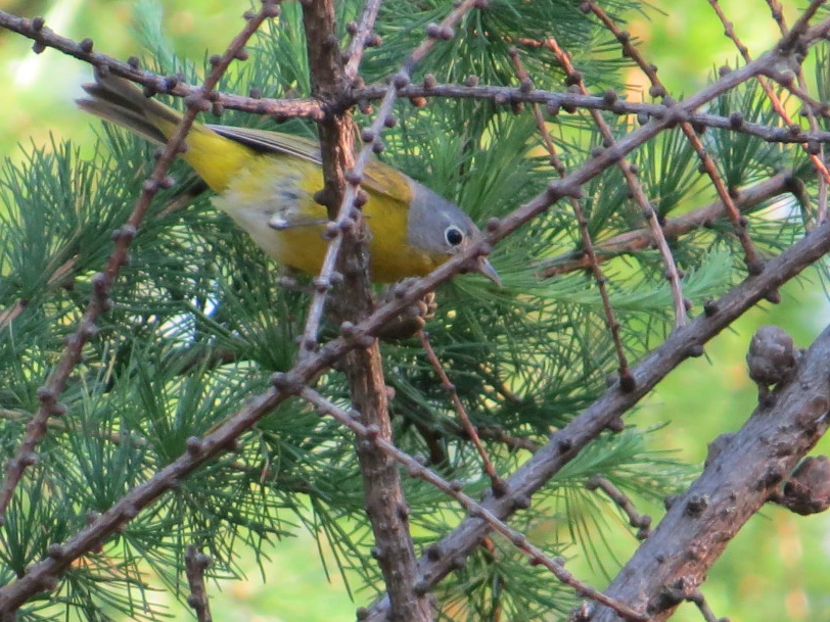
Estimate the camera's range to the surface at (x=73, y=238). A rough figure will do.
~414 mm
How far into the scene is the yellow bird at (x=291, y=190), counting from the camera? A rough figure will do.
~510 mm
What's the camera's distance to the surface at (x=798, y=432)? A rough figure will do.
~330 mm
Please tell me the depth of the surface at (x=144, y=450) as seen from the camera. A rough figure will do.
~355 mm
How far back from the lens is the surface at (x=775, y=348)? A rough figure will do.
~334 mm
distance the yellow bird at (x=291, y=190) and the surface at (x=798, y=432)
A rough figure will do.
~209 mm
